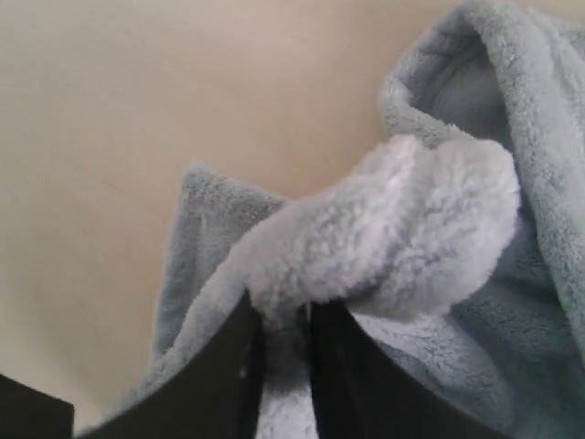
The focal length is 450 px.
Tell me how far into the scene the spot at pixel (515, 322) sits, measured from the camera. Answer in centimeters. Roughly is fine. 18
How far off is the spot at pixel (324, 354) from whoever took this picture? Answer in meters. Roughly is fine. 0.09
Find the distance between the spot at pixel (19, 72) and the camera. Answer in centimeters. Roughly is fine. 30
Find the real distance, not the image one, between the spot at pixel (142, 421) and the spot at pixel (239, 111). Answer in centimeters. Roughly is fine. 19
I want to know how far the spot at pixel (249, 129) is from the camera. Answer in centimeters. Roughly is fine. 23
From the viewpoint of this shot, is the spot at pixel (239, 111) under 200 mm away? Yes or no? no
